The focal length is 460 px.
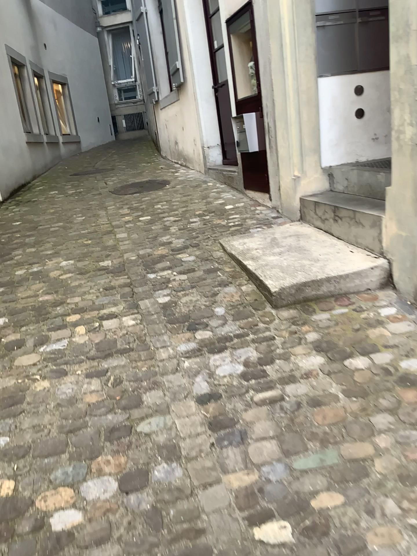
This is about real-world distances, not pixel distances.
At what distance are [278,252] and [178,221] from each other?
134 cm

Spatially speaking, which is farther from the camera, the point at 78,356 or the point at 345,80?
the point at 345,80

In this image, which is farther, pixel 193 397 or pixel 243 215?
pixel 243 215

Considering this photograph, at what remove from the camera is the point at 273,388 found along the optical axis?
6.08 ft

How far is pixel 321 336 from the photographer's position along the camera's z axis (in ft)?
7.00

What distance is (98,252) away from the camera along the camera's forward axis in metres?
3.50

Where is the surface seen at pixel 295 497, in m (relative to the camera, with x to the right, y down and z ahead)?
(0.27, 0.68, 1.40)

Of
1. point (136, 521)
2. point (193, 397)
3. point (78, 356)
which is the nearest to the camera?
point (136, 521)

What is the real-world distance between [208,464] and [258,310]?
0.99 meters

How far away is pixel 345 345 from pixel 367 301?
1.33 ft

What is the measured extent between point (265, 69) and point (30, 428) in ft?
9.26

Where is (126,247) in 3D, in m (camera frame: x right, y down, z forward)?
(-0.62, -0.18, 3.50)

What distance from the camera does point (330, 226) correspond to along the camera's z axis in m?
2.99

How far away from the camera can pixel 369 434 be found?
63.0 inches

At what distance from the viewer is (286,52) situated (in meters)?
3.19

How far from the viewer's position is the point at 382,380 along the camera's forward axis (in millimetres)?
1840

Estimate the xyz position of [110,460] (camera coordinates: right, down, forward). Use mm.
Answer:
(-332, 647, 1589)

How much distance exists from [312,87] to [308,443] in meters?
2.61

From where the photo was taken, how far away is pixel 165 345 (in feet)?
7.22

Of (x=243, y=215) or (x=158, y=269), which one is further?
(x=243, y=215)

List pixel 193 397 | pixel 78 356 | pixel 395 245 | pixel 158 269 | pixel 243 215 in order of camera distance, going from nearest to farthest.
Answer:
1. pixel 193 397
2. pixel 78 356
3. pixel 395 245
4. pixel 158 269
5. pixel 243 215

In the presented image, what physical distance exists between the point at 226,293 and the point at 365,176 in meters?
1.43

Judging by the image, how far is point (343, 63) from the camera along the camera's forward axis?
3295mm
